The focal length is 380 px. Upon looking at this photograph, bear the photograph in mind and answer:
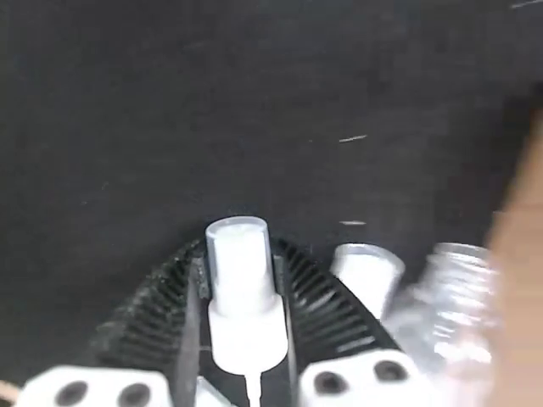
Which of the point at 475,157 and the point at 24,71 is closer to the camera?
the point at 24,71

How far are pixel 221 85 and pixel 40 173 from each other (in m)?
0.060

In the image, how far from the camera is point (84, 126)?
0.114 m

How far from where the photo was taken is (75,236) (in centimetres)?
12.5

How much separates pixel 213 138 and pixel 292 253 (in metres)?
0.045

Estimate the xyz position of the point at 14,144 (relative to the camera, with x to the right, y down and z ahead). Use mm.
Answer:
(-73, -16, 112)

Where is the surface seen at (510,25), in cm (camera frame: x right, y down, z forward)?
(7.8, -5.5, 12.2)

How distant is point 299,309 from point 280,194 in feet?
0.139

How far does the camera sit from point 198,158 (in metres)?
0.122

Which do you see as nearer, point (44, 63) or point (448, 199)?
point (44, 63)

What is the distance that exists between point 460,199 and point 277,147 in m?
0.071

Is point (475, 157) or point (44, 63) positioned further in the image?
point (475, 157)

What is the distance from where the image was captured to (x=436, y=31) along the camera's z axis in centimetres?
11.9

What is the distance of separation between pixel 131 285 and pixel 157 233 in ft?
0.072

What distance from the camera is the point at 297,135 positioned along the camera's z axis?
0.405 feet

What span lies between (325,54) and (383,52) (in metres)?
0.019

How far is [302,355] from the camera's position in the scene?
0.283 feet

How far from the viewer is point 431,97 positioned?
12.6 centimetres

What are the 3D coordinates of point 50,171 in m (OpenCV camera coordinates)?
(-0.065, -0.009, 0.117)

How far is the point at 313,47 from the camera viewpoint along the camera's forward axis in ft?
0.378

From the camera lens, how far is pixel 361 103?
12.3 centimetres
